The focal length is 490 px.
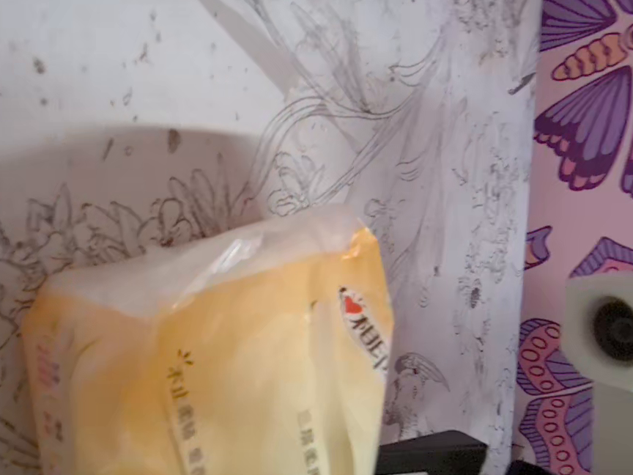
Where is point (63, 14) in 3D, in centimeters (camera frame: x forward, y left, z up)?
(10.2, 5.5, 4.6)

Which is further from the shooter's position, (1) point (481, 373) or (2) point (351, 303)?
(1) point (481, 373)

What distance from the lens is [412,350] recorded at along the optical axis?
0.970ft

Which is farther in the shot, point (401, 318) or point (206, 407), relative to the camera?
point (401, 318)

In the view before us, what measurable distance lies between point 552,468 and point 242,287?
602mm

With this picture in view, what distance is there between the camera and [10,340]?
89 millimetres

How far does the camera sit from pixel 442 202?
1.077 ft

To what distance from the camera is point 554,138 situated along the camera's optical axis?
0.58 meters

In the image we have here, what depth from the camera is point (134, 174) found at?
0.391ft

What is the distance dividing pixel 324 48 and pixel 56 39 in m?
0.12

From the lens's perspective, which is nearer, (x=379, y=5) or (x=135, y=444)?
(x=135, y=444)

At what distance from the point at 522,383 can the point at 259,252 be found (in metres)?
0.56

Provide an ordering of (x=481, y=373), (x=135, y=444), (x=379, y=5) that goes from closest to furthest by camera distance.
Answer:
(x=135, y=444)
(x=379, y=5)
(x=481, y=373)

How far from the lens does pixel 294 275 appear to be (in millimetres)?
105

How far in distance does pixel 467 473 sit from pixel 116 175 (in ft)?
0.58

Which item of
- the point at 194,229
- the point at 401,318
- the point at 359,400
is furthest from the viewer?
the point at 401,318

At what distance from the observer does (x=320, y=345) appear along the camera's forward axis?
10.8 centimetres

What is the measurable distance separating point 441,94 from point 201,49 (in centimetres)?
19.9

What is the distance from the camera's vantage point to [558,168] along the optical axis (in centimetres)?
58.0

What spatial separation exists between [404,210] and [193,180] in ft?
0.51

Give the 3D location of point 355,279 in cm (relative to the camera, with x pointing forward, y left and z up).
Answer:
(12.4, -0.8, -1.0)

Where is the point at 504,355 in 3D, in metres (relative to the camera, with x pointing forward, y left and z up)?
(0.501, -0.158, -0.102)

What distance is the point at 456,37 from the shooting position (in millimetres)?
335
